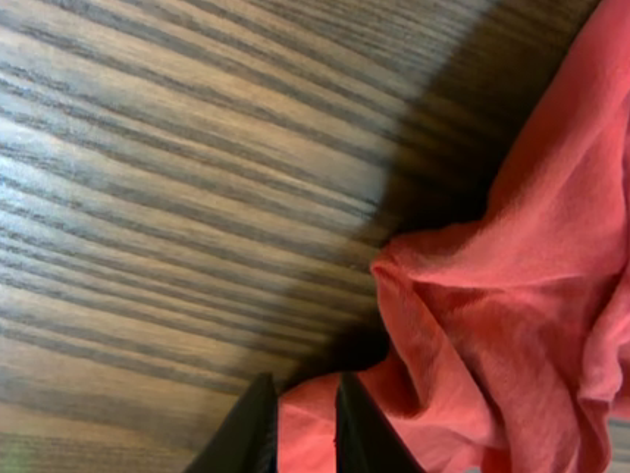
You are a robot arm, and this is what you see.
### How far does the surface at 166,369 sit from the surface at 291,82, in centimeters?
I get 9.8 centimeters.

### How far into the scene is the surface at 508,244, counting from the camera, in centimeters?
That's 13.2 centimeters.

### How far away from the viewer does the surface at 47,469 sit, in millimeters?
The camera is 168 millimeters from the surface at 47,469.

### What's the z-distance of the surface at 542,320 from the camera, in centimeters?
Around 15.6 centimeters.

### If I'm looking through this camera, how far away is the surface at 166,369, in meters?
0.152 meters or so.

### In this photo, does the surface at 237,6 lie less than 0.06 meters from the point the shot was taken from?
No.

